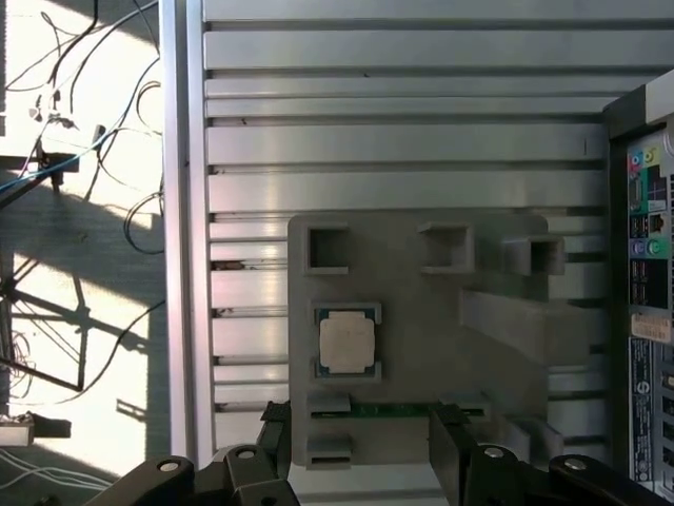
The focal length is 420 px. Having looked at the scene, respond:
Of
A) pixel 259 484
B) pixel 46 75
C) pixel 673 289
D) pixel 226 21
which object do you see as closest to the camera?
pixel 259 484

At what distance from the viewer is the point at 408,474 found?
352 mm

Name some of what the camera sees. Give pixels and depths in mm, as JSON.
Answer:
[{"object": "tray", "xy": [421, 349], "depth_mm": 345}, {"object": "cpu", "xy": [347, 342], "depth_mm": 328}]

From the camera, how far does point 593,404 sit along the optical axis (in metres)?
0.358

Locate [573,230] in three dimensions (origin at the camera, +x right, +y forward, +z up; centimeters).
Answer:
(20.3, 35.5, 2.4)

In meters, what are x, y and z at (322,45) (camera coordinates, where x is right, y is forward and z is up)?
(-0.012, 0.346, 0.177)

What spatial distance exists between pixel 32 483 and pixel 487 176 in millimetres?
1473

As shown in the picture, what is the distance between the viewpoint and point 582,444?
35.8 cm

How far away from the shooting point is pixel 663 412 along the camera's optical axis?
12.97 inches

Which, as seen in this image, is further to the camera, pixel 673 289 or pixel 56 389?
pixel 56 389

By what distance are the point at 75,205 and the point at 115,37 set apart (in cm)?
48.1

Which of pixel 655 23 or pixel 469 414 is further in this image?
pixel 655 23

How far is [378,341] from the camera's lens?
0.343 metres

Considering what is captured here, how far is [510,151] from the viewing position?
35.2 centimetres

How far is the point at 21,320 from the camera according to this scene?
115.7cm

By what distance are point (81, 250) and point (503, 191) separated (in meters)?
1.177

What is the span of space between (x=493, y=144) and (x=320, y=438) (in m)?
0.284

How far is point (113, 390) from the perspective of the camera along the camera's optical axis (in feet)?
3.834
